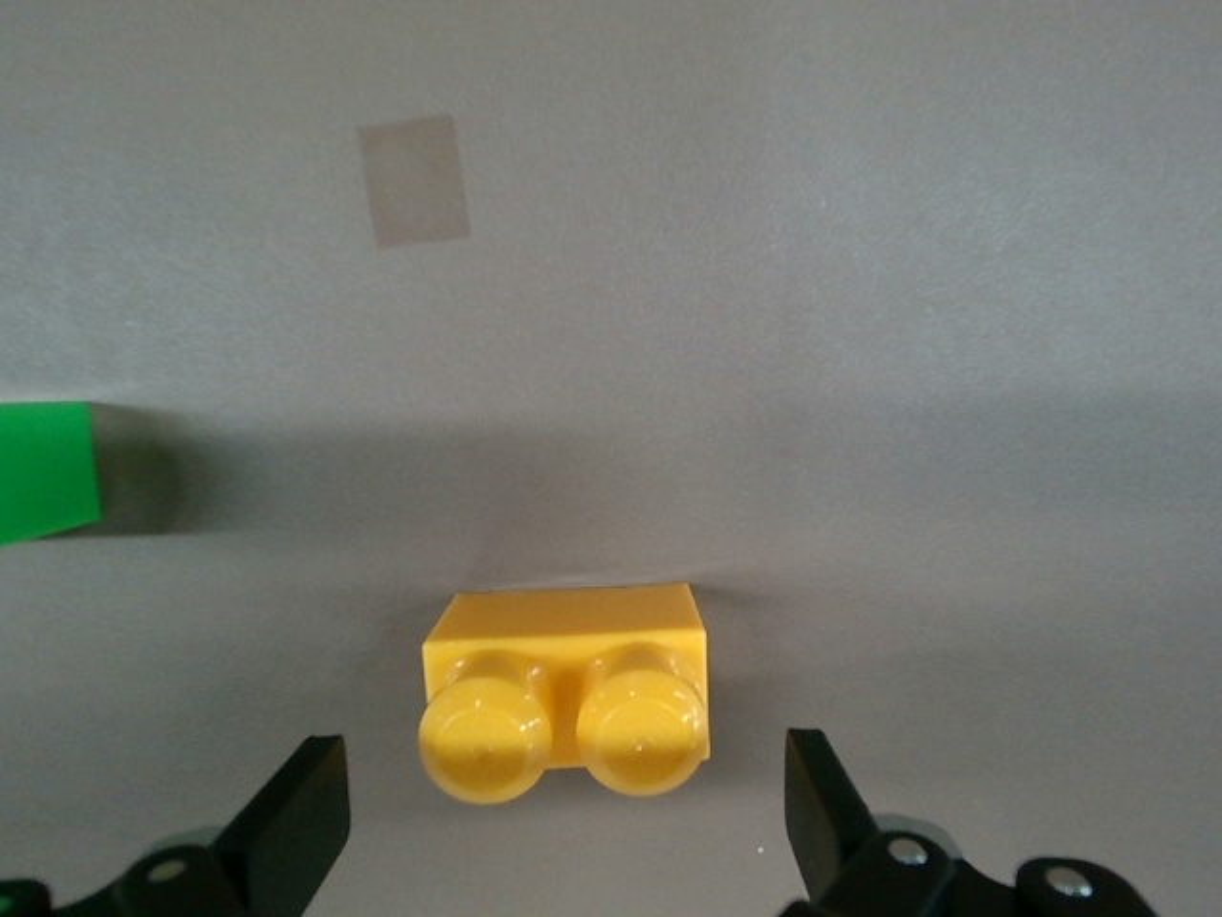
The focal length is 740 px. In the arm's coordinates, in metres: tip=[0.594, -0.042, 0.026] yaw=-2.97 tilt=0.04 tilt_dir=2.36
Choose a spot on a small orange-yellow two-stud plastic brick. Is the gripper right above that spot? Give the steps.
Small orange-yellow two-stud plastic brick: at (568, 692)
Spot straight below the gripper: (570, 746)
Offset right in the image: about -0.001 m
Offset up in the image: about 0.013 m
Image right, in the arm's axes = (cos(yaw), sin(yaw)) = (cos(-2.97), sin(-2.97)) = (-0.985, -0.171)
Image up, in the arm's axes = (-sin(yaw), cos(yaw)) = (0.171, -0.985)
Move = offset right * image right + offset up * image up = -0.001 * (-0.985, -0.171) + 0.013 * (0.171, -0.985) = (0.003, -0.013) m
New position = tip + move = (0.594, -0.042) + (0.003, -0.013) = (0.597, -0.055) m
Distance to move = sqrt(0.003^2 + (-0.013)^2) = 0.013 m
Lined up (within 0.02 m)? 0.013 < 0.02, so yes
